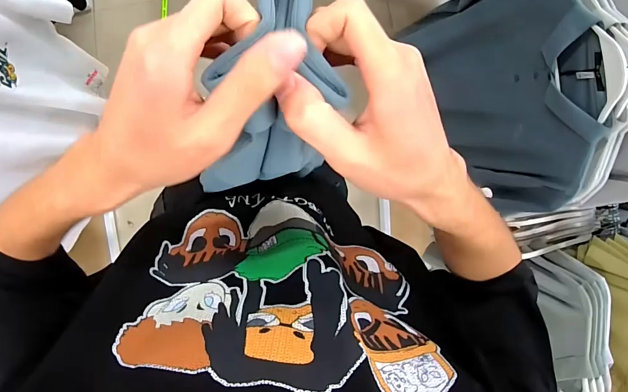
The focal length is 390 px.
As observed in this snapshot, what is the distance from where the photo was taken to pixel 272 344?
24.6 centimetres

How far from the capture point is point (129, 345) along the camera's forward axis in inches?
9.96

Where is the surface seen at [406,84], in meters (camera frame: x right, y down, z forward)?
(0.046, -0.052, 0.176)

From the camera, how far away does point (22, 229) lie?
0.733 feet

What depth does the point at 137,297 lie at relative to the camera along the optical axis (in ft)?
0.999

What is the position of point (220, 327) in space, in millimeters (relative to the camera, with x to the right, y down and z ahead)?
(-64, 97, 265)

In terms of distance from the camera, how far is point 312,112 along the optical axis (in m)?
0.179

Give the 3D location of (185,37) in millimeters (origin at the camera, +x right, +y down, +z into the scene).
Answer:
(-55, -71, 154)

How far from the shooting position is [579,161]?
1.686ft

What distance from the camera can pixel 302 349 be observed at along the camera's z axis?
9.60 inches

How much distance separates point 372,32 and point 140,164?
5.29 inches

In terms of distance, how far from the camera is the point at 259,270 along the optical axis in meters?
0.334

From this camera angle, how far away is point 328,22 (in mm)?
176
